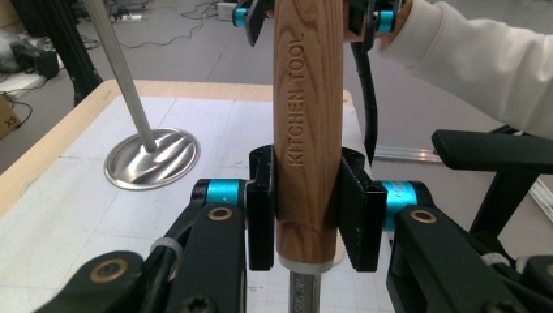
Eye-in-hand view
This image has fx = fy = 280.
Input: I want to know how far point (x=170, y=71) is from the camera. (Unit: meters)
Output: 1.97
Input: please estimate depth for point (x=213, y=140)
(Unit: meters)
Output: 0.49
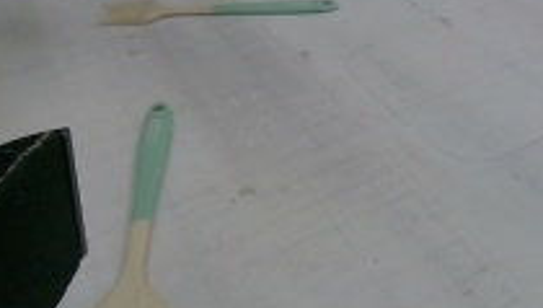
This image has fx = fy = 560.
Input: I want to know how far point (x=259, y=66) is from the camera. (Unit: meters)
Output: 0.42
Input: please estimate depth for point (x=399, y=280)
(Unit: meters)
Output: 0.27
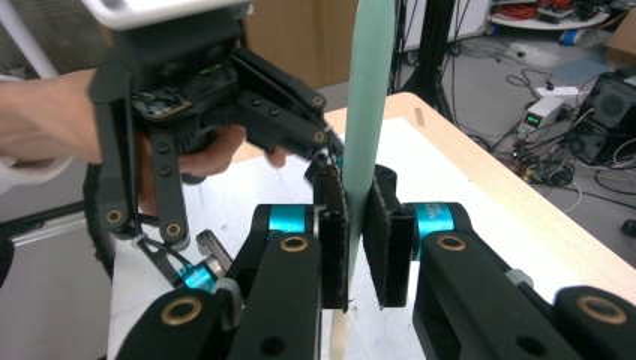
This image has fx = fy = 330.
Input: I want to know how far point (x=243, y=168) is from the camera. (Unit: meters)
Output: 0.54
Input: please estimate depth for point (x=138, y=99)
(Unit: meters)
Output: 0.14
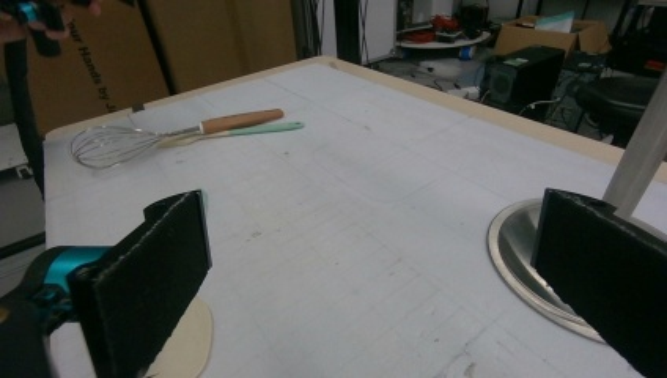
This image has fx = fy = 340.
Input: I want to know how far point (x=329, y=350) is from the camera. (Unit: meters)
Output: 0.22
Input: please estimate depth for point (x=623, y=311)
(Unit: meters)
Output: 0.07
